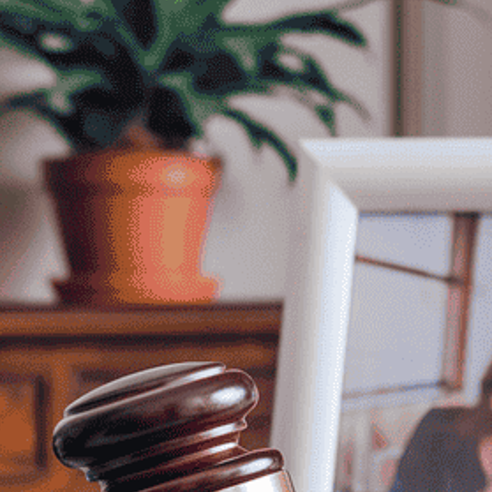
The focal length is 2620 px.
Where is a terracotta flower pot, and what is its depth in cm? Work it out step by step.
Pixel: (133, 224)
Opposite edges: (50, 159), (214, 295)
Size in pixels = sqrt((214 - 50)^2 + (295 - 159)^2) = 213 px
Physical size: about 17.0 cm
Depth = focal length * physical size / size in pixels = 2620 * 17.0 / 213 = 209.1 cm
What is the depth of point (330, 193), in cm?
82.1
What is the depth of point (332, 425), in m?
0.81
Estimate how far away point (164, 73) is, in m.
2.08
